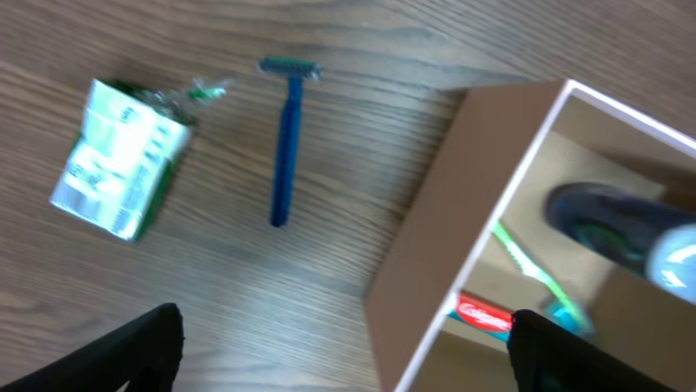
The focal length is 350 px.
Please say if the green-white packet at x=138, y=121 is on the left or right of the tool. Left, I think.
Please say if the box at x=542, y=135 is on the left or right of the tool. Right, I think.
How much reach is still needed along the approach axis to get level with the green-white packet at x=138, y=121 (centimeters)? 13.6 centimeters ahead.
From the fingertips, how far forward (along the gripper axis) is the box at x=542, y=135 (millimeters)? Roughly 80 millimeters ahead of the tips.
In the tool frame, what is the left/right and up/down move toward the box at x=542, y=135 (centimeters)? It's 8.5 centimeters to the right and 2.9 centimeters up in the gripper's frame.
